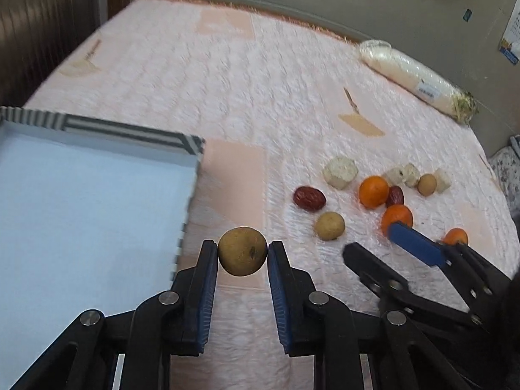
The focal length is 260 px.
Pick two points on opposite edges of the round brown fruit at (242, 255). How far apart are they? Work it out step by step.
True size ≈ 2.3 cm
Opposite edges: (241, 227), (244, 276)
Size in the image = √((244 − 241)² + (276 − 227)²) = 49 px
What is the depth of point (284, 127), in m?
0.271
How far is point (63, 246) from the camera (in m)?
0.154
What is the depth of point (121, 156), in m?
0.205
